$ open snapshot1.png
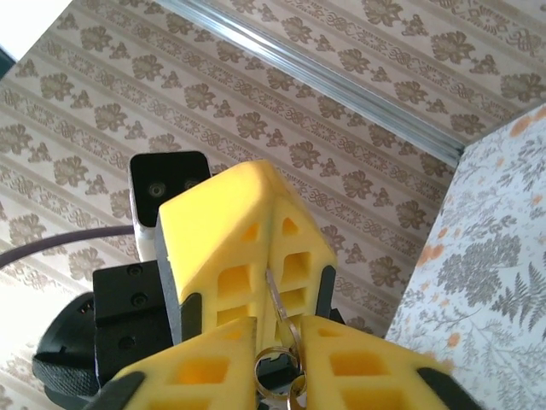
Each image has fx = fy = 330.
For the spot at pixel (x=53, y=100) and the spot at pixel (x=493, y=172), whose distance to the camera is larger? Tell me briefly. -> The spot at pixel (x=53, y=100) is more distant.
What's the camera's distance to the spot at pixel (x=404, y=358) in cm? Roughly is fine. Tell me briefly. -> The depth is 7 centimetres.
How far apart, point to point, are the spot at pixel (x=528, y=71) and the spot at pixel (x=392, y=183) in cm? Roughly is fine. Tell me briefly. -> About 31 centimetres.
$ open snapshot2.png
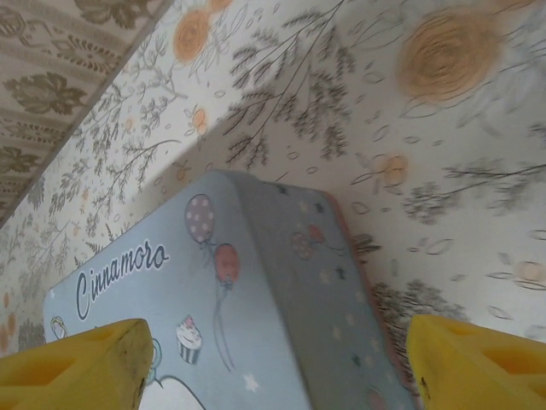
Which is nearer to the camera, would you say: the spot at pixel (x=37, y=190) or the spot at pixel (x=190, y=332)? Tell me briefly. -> Closer: the spot at pixel (x=190, y=332)
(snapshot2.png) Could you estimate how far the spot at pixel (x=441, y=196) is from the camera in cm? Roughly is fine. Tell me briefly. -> It's 14 centimetres away.
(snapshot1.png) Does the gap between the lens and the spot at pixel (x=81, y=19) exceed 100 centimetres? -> No
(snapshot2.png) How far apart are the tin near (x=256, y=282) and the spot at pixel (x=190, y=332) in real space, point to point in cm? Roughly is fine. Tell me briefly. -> I get 4 centimetres.
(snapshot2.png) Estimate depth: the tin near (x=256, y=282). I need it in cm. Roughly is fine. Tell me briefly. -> Somewhere near 10 centimetres.
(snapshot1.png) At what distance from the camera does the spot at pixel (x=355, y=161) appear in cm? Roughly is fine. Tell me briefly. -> The spot at pixel (x=355, y=161) sits about 76 centimetres away.
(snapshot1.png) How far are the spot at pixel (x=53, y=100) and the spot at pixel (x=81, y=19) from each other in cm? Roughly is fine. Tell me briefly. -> ~21 centimetres
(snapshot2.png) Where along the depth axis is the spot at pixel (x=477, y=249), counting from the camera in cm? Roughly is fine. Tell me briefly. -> Looks like 13 centimetres.
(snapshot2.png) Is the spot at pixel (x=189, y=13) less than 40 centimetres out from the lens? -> Yes
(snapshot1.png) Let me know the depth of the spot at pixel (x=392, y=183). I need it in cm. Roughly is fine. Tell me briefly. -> The depth is 75 centimetres.
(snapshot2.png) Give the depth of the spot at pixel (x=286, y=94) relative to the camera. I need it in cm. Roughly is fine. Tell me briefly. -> Close to 19 centimetres.
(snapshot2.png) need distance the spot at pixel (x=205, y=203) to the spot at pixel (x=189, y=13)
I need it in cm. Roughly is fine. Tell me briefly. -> The distance is about 20 centimetres.
